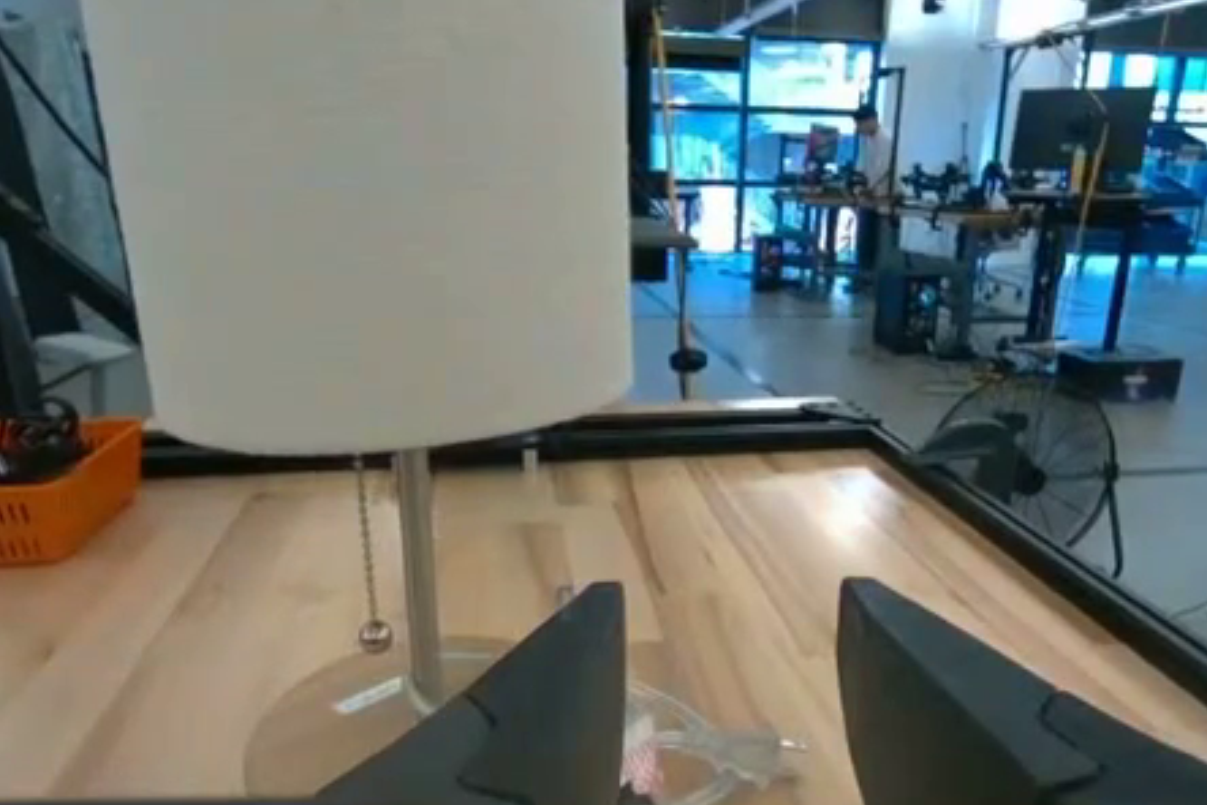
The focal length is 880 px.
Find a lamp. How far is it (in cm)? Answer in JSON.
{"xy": [395, 216], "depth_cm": 21.9}
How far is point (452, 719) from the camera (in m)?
0.068
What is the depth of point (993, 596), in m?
0.535
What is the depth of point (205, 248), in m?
0.221
